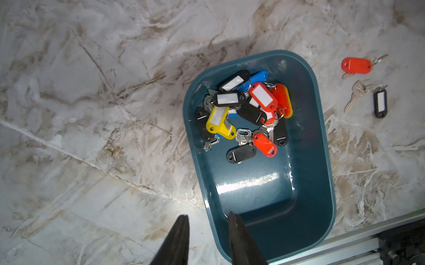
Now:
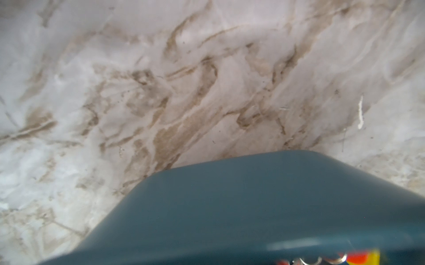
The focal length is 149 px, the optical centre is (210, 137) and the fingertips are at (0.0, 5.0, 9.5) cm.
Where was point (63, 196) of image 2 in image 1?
[162, 111]
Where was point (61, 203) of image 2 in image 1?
[161, 114]
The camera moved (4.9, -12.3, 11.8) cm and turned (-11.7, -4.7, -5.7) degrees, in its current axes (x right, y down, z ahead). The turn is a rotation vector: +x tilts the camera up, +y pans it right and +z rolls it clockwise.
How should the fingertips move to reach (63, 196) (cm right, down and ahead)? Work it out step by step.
Same point in image 1: (162, 111)
Lens distortion: small
Without the rotation = (162, 111) rotated by (11.7, 4.7, 5.7) degrees = (177, 75)
Parallax in y = 75 - 196 = -121 px
Pixels from centre = 75 - 137 = -62 px
Depth = (focal length × move down - pixels from centre × move ahead) / parallax = (149 × (-12.3) - (-62) × 11.8) / (-121) = (-1832.7 - (-731.6)) / (-121) = -1101.1 / (-121) = 9.1 cm
Right of the camera ≈ -9.0 cm
Down from the camera ≈ 3.4 cm
Offset = (right, down, depth) - fingertips = (-9.0, 3.4, 9.1) - (0.0, 5.0, 9.5) = (-9.0, -1.6, -0.4) cm
Would the fingertips close on that exact spot? no
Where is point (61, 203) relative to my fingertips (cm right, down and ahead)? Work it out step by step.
Same point in image 1: (161, 114)
Lens distortion: small
Without the rotation = (161, 114) rotated by (11.7, 4.7, 5.7) degrees = (176, 78)
Parallax in y = 78 - 203 = -125 px
Pixels from centre = 78 - 137 = -59 px
Depth = (focal length × move down - pixels from centre × move ahead) / parallax = (149 × (-12.3) - (-59) × 11.8) / (-125) = (-1832.7 - (-696.2)) / (-125) = -1136.5 / (-125) = 9.1 cm
Right of the camera ≈ -9.1 cm
Down from the camera ≈ 3.7 cm
Offset = (right, down, depth) - fingertips = (-9.1, 3.7, 9.1) - (0.0, 5.0, 9.5) = (-9.1, -1.3, -0.4) cm
Would the fingertips close on that exact spot? no
